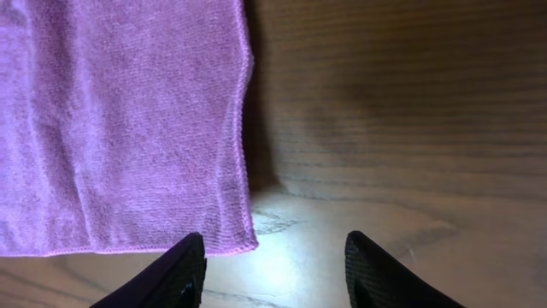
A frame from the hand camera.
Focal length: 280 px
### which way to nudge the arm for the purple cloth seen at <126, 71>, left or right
left

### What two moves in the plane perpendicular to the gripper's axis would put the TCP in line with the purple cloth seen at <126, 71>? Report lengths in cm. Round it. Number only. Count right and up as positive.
-9, 5

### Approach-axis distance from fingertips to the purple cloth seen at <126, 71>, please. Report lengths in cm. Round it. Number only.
10

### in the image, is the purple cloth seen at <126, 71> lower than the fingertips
no

